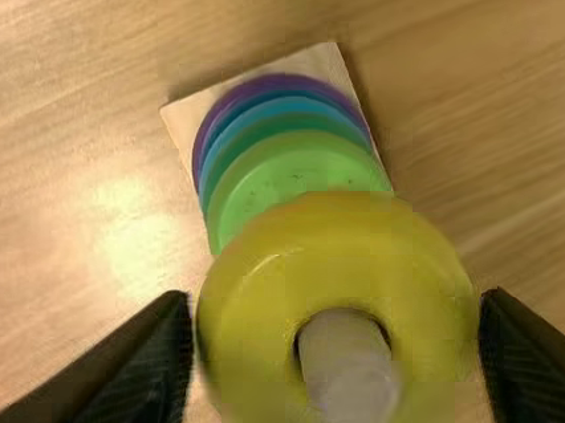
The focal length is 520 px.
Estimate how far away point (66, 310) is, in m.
0.25
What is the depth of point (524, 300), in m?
0.30
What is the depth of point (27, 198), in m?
0.24
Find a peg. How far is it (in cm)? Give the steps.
Pixel: (348, 367)
Opposite edges: (304, 381), (392, 360)
Apparent size = sqrt((392 - 304)^2 + (381 - 360)^2) = 90 px
Real size: about 1.3 cm
Distance = focal length * real size / apparent size = 520 * 1.3 / 90 = 7.5 cm
